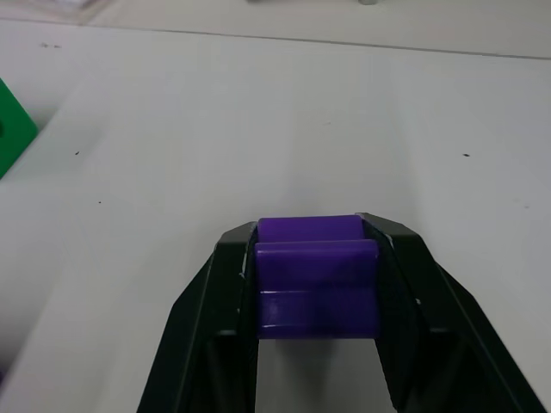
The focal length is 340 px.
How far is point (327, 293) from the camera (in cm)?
7.5
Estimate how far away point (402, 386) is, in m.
0.063
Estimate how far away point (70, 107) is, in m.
0.165
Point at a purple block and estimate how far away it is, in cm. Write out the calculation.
Pixel: (341, 227)
Edges: (258, 230), (362, 227)
Size in pixels = sqrt((362 - 258)^2 + (230 - 227)^2) = 104 px
Real size ≈ 2.7 cm
Depth = focal length * real size / size in pixels = 340 * 2.7 / 104 = 8.8 cm
